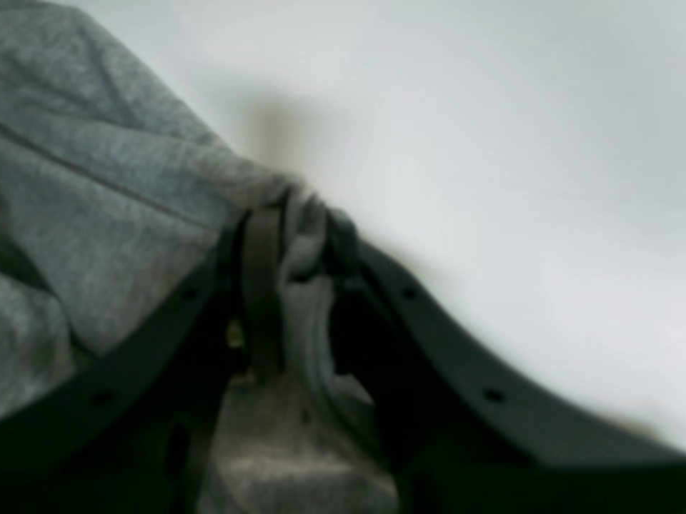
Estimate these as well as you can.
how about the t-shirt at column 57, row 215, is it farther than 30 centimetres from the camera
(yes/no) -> No
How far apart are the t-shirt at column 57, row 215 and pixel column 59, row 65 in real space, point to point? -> Around 5.3 centimetres.
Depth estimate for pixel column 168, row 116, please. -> It's about 12.6 centimetres away.
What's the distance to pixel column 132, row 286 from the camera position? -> 12.1 centimetres from the camera.
